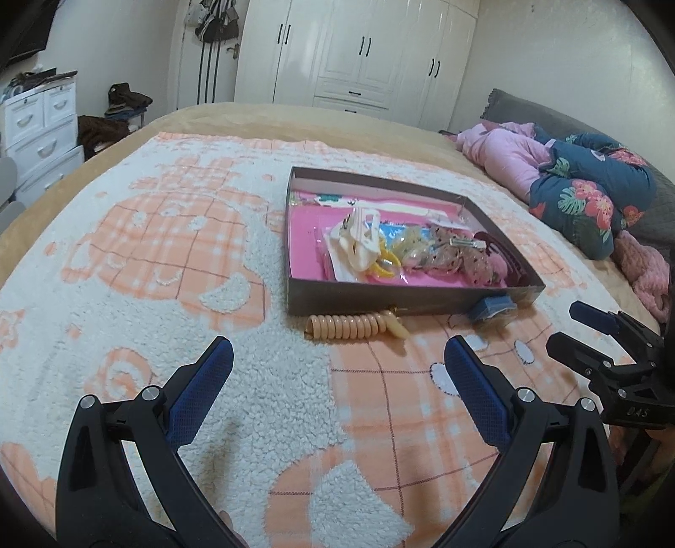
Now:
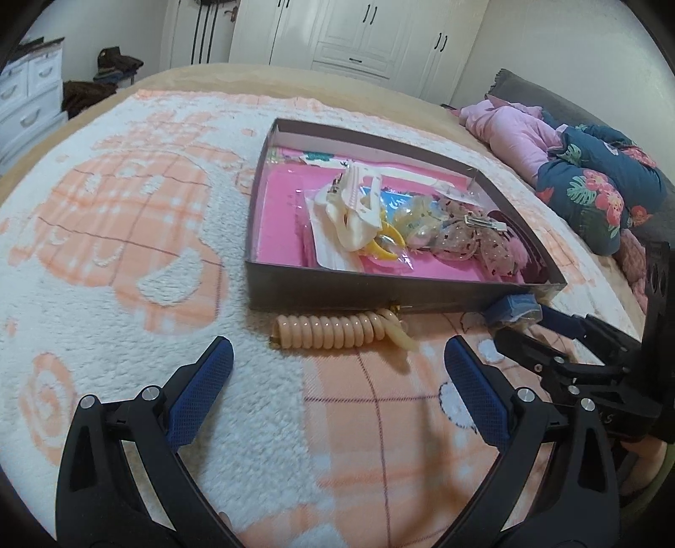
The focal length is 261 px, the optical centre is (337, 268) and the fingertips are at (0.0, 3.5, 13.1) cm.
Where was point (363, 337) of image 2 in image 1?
[371, 330]
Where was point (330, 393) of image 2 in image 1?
[349, 367]
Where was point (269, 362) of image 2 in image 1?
[305, 348]
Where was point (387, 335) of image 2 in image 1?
[388, 328]
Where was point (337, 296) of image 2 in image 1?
[351, 302]
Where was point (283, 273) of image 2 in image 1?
[313, 286]
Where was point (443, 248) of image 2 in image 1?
[432, 266]
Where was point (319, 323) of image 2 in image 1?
[340, 320]
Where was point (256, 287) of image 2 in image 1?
[293, 297]
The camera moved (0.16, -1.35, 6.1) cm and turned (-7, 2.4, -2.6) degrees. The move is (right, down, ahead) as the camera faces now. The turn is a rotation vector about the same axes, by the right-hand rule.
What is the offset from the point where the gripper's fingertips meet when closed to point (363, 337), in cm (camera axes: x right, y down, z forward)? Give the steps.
Same point in image 1: (371, 330)
Lens distortion: small
With the camera's turn undone = (371, 330) rotated by (7, -2.4, 2.6) degrees = (357, 298)
Disparity in y = 298 − 337 = -39 px
Pixels from centre = 298 − 268 = 30 px
Depth = (focal length × move down − pixels from centre × move ahead) ÷ disparity = (261 × (-1.35) − 30 × 6.1) ÷ (-39) = (-352.35 − 183) ÷ (-39) = -535.35 ÷ (-39) = 13.7 cm
Right of the camera = (x − centre x) × depth ÷ focal length = (363 − 337) × 13.7 ÷ 261 = 1.4 cm
Down from the camera = (y − centre y) × depth ÷ focal length = (337 − 268) × 13.7 ÷ 261 = 3.6 cm
From the fingertips = (right, down, depth) − fingertips = (1.4, 3.6, 13.7) − (0.0, 3.5, 13.1) = (1.4, 0.1, 0.6) cm
Between the fingers? maybe
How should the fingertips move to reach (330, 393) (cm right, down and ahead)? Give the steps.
Same point in image 1: (349, 367)
Lens distortion: small
With the camera's turn undone = (349, 367) rotated by (7, -2.4, 2.6) degrees = (334, 332)
Disparity in y = 332 − 393 = -61 px
Pixels from centre = 332 − 268 = 64 px
Depth = (focal length × move down − pixels from centre × move ahead) ÷ disparity = (261 × (-1.35) − 64 × 6.1) ÷ (-61) = (-352.35 − 390.4) ÷ (-61) = -742.75 ÷ (-61) = 12.2 cm
Right of the camera ≈ -0.3 cm
Down from the camera ≈ 6.4 cm
From the fingertips = (right, down, depth) − fingertips = (-0.3, 6.4, 12.2) − (0.0, 3.5, 13.1) = (-0.3, 2.9, -0.9) cm
Between the fingers? no
